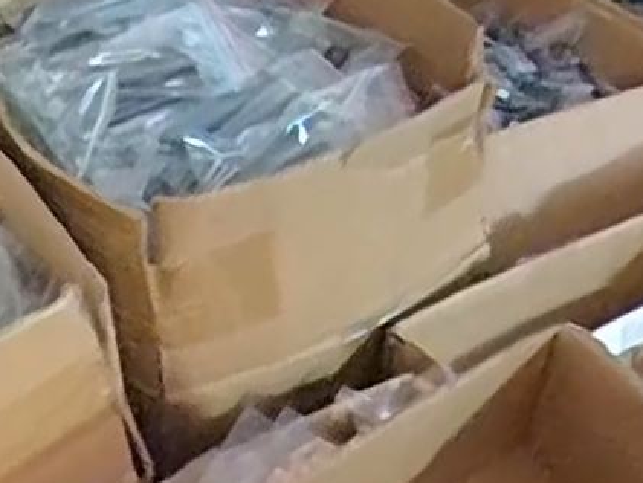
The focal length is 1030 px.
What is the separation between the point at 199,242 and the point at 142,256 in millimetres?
28

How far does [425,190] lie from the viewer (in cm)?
57.1

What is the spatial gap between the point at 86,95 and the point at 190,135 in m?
0.075

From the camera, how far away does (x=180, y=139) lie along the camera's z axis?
0.567 metres

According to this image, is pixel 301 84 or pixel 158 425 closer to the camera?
pixel 158 425

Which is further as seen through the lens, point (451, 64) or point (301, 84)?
point (451, 64)

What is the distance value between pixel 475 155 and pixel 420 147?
2.30 inches

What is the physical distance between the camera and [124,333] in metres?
0.509

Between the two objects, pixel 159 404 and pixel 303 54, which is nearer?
pixel 159 404

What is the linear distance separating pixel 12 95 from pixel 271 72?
0.159 m

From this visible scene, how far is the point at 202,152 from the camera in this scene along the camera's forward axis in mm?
559

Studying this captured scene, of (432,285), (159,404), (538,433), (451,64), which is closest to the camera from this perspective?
(538,433)

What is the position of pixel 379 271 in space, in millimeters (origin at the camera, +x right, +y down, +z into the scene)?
(32, 16, 577)

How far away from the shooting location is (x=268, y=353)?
55.0cm

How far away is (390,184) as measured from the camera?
54.7 centimetres

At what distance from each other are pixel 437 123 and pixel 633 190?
0.251 metres

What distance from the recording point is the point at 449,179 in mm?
586

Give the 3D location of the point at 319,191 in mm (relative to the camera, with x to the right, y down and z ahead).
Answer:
(-1, -24, 507)

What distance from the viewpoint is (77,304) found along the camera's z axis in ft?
1.394

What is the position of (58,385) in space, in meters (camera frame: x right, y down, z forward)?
(-0.113, 0.062, 0.438)

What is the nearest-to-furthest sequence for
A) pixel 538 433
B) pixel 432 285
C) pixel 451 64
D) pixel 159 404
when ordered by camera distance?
pixel 538 433, pixel 159 404, pixel 432 285, pixel 451 64

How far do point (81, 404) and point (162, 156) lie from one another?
0.167 m

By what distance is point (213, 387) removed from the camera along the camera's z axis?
541 millimetres
